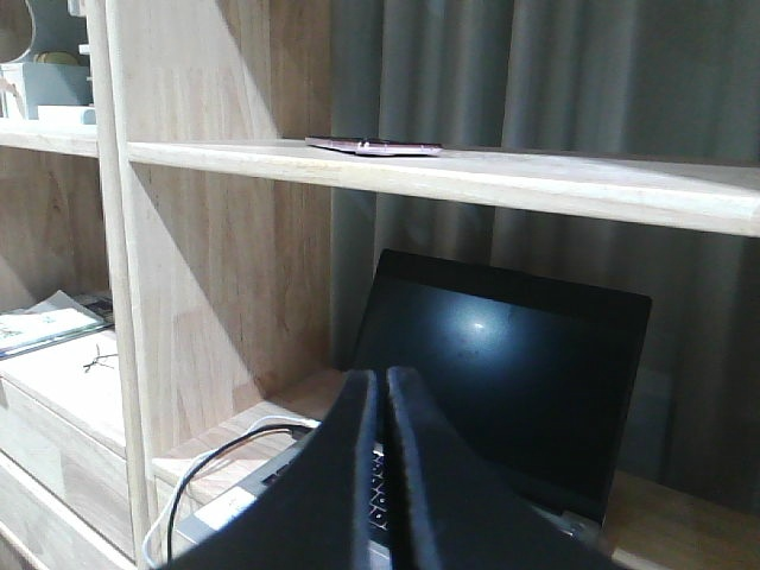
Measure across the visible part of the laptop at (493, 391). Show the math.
Actual size ≈ 30.5 cm
Endpoints: (353, 360), (625, 421)
Size in pixels = sqrt((625 - 353)^2 + (421 - 360)^2) = 279 px
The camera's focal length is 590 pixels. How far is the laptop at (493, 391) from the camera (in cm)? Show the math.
Distance = focal length * actual size / size in pixels = 590 * 30.5 / 279 = 64.5 cm
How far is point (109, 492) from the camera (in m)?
0.70
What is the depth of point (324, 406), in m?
0.76
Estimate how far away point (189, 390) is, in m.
0.66
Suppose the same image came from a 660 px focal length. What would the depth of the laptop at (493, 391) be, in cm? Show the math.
Distance = focal length * actual size / size in pixels = 660 * 30.5 / 279 = 72.2 cm
